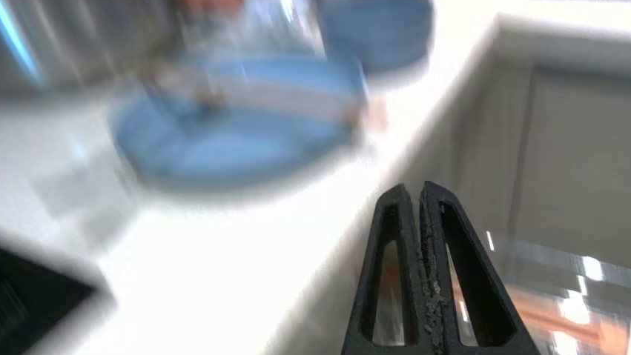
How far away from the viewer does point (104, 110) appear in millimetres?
412

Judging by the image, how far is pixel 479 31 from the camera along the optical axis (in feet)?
1.490

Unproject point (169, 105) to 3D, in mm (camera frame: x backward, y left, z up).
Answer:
(-387, 110, 54)

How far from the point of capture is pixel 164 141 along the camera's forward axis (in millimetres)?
346

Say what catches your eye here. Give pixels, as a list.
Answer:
- bowl (378, 29)
- plate (233, 128)
- counter (196, 299)
- rack (596, 314)

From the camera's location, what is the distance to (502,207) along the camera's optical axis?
70.9 centimetres

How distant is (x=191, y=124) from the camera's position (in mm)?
365

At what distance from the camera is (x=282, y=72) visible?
407mm

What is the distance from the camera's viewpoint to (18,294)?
269 millimetres

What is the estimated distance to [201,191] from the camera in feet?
1.050
